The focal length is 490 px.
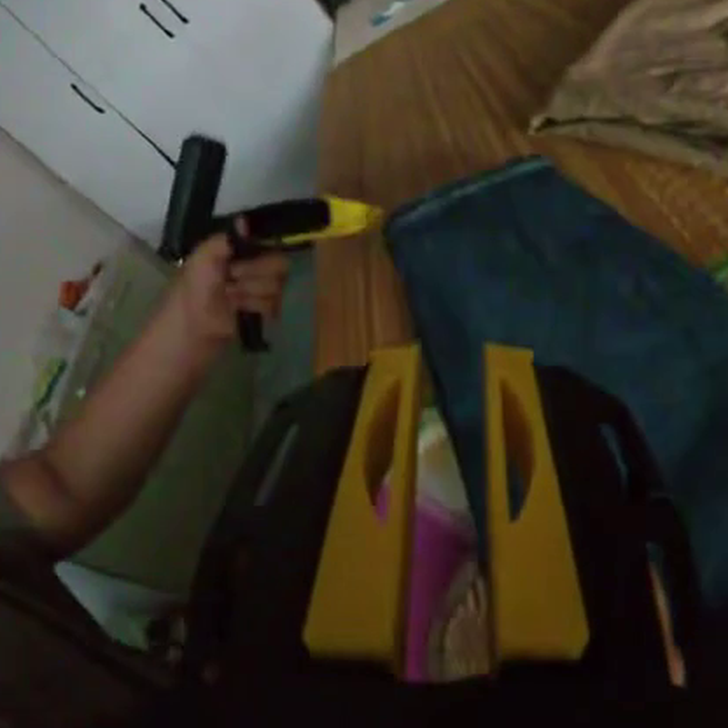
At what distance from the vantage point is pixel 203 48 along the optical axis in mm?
1956

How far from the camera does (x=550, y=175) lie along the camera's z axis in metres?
0.449

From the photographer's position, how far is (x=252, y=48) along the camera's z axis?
1976 mm

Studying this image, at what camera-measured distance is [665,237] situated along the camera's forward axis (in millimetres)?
347

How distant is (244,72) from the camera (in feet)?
6.792
